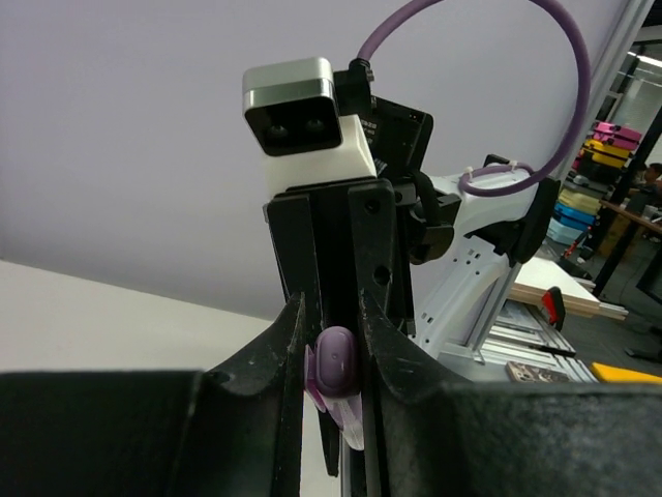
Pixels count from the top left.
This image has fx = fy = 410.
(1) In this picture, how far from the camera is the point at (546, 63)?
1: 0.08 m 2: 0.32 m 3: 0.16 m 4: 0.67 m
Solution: 4: 0.67 m
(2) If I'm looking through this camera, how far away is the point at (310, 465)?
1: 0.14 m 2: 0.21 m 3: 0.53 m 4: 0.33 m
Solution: 3: 0.53 m
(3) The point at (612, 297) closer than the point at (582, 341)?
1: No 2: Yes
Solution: 1: No
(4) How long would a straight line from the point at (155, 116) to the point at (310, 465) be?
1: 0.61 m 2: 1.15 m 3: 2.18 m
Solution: 1: 0.61 m
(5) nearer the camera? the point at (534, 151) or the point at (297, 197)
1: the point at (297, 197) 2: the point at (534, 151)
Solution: 1: the point at (297, 197)
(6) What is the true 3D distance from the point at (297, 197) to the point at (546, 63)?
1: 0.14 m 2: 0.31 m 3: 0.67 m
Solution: 3: 0.67 m
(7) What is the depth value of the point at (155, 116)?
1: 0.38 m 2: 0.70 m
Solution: 2: 0.70 m
